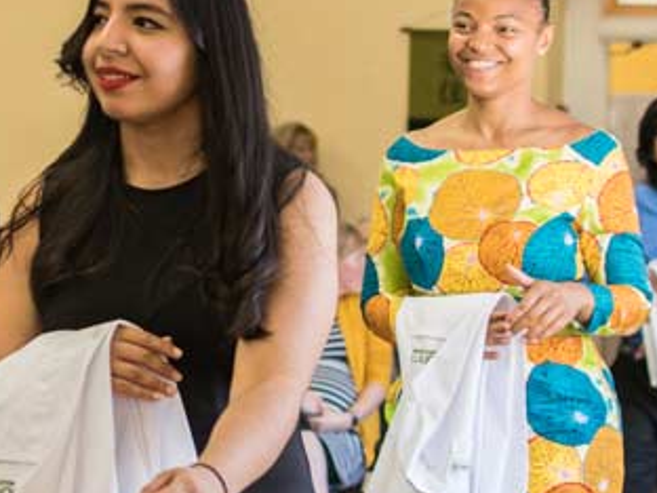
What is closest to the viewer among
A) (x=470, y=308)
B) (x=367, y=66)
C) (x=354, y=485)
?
(x=470, y=308)

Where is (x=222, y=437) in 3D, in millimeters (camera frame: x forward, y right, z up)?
(2344, -107, -192)

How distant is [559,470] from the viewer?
4.09m

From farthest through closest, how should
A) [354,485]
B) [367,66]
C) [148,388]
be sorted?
[367,66], [354,485], [148,388]

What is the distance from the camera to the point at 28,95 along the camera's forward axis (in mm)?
10514

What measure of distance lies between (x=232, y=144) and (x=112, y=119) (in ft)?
0.57

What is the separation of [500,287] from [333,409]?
2.45 metres

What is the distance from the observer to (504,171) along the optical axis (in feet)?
13.4

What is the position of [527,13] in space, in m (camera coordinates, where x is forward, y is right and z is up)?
(4.12, 0.35, 0.41)

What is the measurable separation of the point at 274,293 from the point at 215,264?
0.23ft

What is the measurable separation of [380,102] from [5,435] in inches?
312

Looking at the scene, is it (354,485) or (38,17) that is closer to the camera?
(354,485)

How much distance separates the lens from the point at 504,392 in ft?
13.2

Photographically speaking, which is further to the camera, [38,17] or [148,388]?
[38,17]

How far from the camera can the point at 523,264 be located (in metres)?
4.08

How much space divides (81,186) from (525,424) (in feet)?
5.49

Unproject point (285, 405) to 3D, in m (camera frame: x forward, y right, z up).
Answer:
(2.40, -0.04, -0.16)

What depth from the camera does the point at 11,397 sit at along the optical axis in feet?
7.89

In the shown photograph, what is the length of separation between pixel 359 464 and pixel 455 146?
8.72 ft

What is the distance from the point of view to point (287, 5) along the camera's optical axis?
1028 cm

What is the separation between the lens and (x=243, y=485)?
234 cm

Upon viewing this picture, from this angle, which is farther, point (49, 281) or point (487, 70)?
point (487, 70)

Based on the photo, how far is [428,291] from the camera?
4.15 metres
